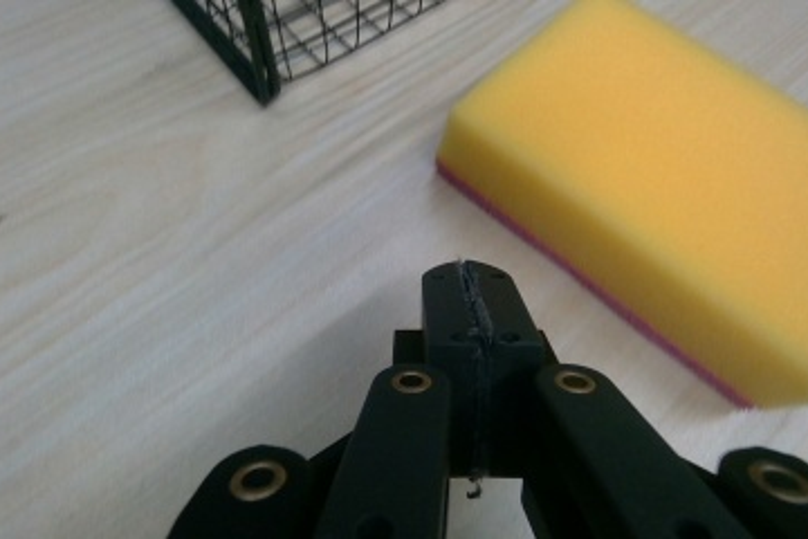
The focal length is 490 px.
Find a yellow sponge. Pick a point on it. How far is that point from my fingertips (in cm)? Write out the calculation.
Where the fingertips would meet: pixel (461, 302), depth ≈ 11.4 cm
Yellow sponge: pixel (699, 196), depth ≈ 12.0 cm
Ahead = object depth − fingertip depth = 12.0 − 11.4 = 0.6 cm
Right of the fingertips ≈ 5.9 cm
Down from the fingertips ≈ -2.6 cm
Total distance = √(ahead² + right² + down²) = √(0.6² + 5.9² + (-2.6)²) = 6.5 cm
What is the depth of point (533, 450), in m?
0.07
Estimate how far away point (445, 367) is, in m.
0.08
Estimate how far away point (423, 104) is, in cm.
16.1
